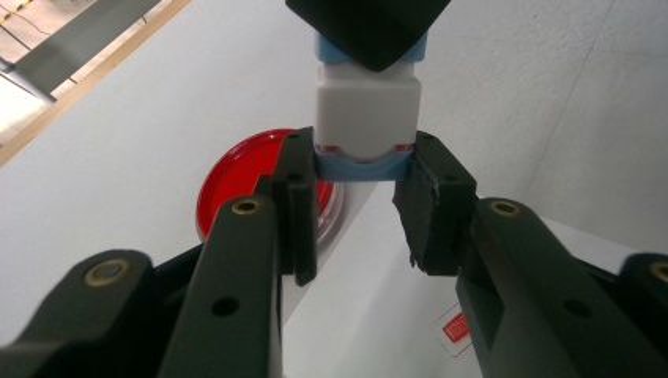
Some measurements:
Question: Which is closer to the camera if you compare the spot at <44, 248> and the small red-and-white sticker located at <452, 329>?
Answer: The small red-and-white sticker located at <452, 329>, I think.

